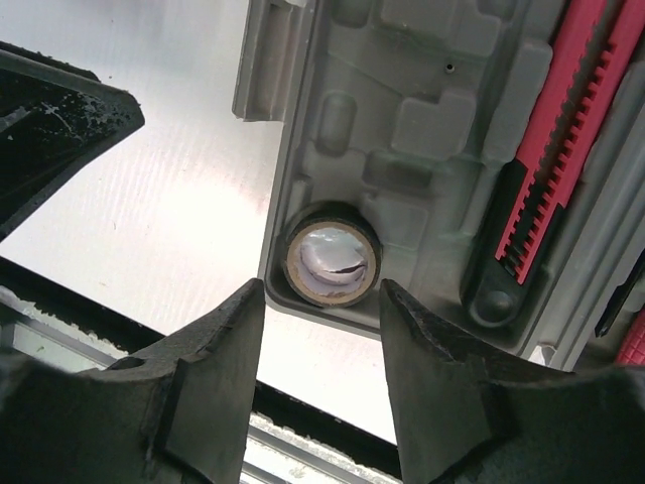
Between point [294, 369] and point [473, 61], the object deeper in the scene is point [294, 369].
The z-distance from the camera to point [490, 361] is 2.9 inches.
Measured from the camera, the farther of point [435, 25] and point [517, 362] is point [435, 25].
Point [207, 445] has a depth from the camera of 2.9 inches.
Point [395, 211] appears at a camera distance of 6.4 inches.
